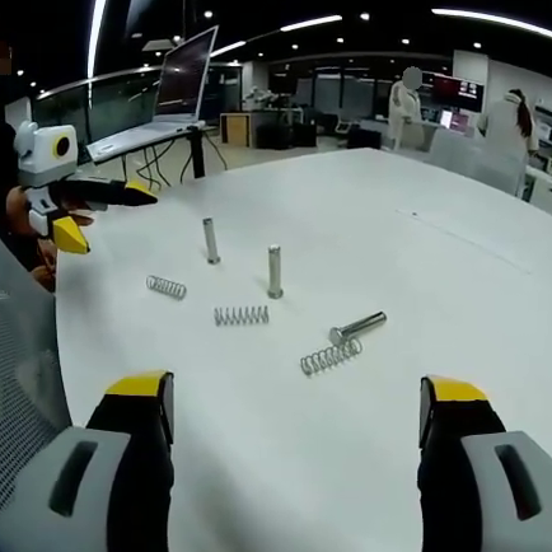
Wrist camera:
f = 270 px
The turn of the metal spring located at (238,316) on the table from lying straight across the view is 3 degrees.
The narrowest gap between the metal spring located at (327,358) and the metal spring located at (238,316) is 6 cm.
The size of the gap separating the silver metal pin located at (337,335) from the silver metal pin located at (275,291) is 7 cm.
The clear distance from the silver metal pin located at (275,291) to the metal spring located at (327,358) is 8 cm.
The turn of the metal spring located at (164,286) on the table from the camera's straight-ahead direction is 69 degrees.
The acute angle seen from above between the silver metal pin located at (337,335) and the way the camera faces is 69 degrees.
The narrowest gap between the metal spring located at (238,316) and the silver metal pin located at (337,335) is 6 cm.
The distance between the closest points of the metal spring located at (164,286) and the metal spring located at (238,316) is 5 cm.
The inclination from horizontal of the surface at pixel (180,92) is 76 degrees.
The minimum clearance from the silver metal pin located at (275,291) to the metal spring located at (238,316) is 2 cm.
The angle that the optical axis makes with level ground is 37 degrees.
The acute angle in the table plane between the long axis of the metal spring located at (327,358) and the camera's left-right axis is 20 degrees.
